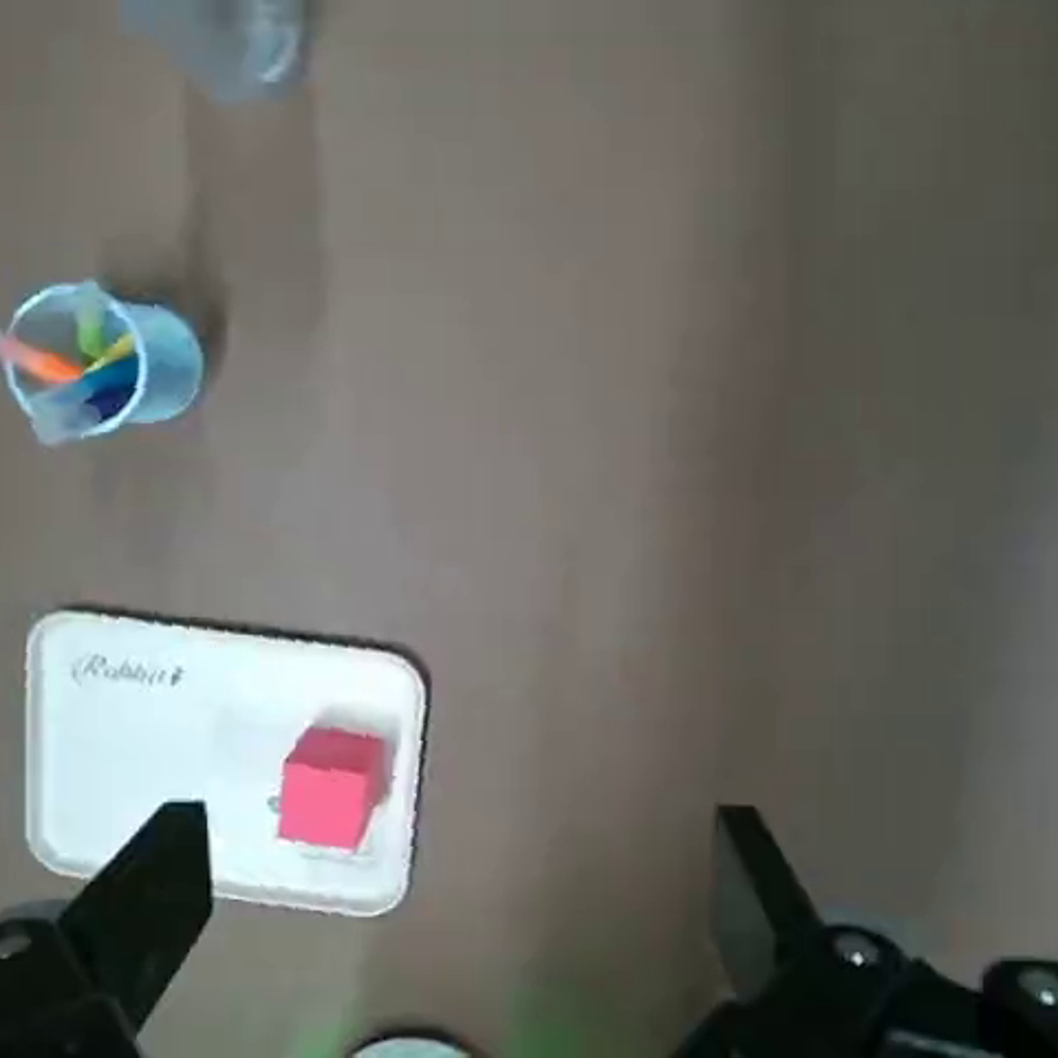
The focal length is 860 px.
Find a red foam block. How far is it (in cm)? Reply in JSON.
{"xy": [336, 790], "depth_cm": 60.0}
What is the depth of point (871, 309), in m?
0.584
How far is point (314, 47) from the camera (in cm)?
56.8
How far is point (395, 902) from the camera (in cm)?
68.2
